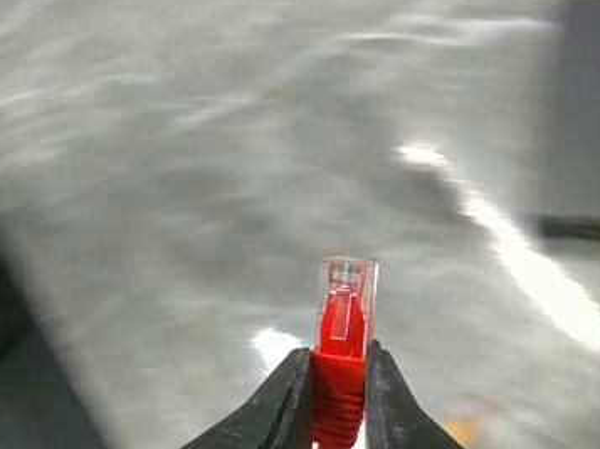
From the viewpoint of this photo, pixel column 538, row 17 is 30.8 cm away.
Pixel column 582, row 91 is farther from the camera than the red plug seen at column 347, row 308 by 11.9 cm.
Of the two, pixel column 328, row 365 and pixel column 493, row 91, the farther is pixel column 493, row 91.
